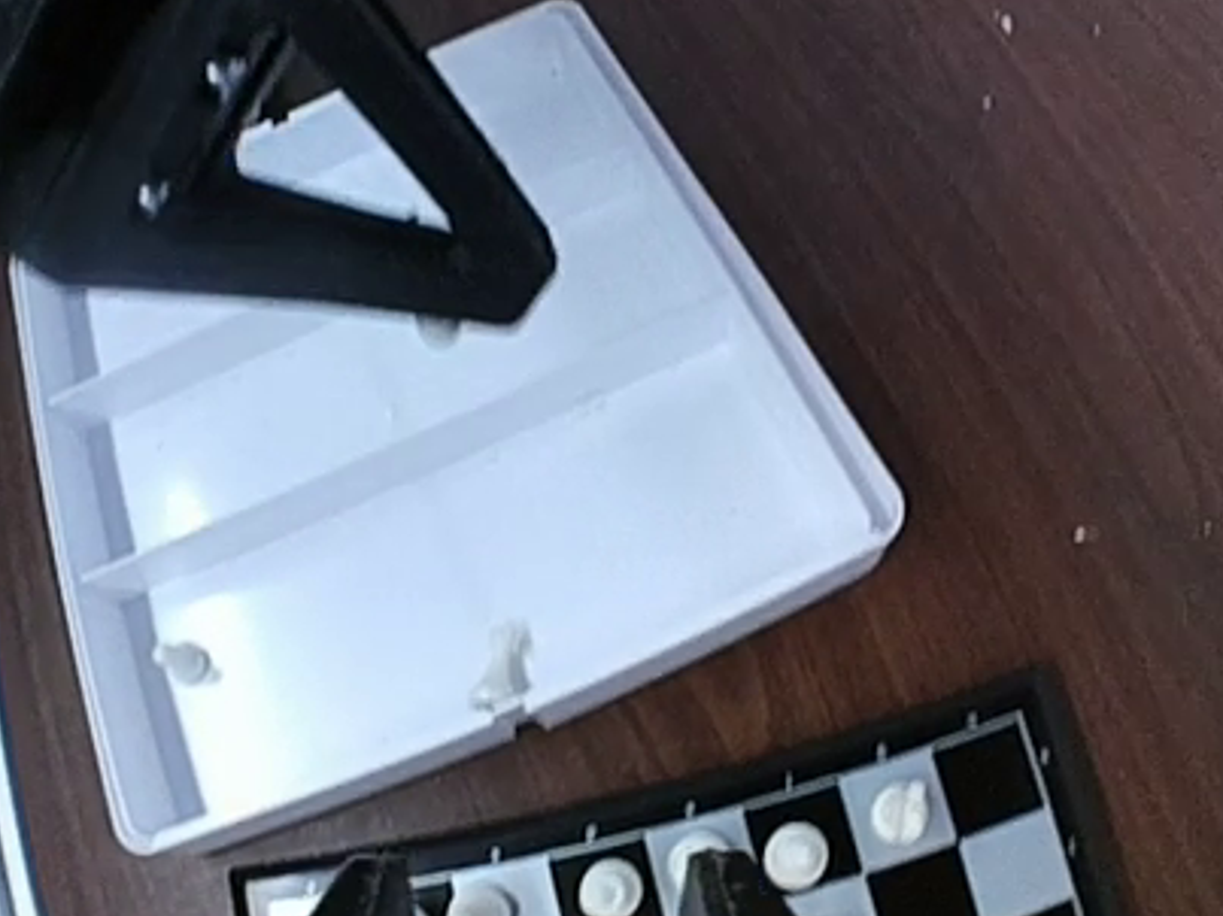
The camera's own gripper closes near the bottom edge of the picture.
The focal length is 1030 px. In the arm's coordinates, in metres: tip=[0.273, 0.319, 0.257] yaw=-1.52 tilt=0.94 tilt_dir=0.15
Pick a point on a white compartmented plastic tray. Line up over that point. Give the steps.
White compartmented plastic tray: at (338, 505)
Going straight down, the gripper lands at: (650, 891)
Error right in the picture ≈ -0.109 m
Error up in the picture ≈ 0.141 m
Picture right, in the arm's axes = (cos(yaw), sin(yaw)) = (cos(-1.52), sin(-1.52)) = (0.051, -0.999)
Picture up, in the arm's axes = (-sin(yaw), cos(yaw)) = (0.999, 0.051)
Move = error right × picture right + error up × picture up = -0.109 × (0.051, -0.999) + 0.141 × (0.999, 0.051) = (0.135, 0.116) m
New position = tip + move = (0.273, 0.319) + (0.135, 0.116) = (0.408, 0.435) m
Distance to move = √(0.135² + 0.116²) = 0.178 m
Lined up already (within 0.02 m)? 0.178 ≥ 0.02, so no
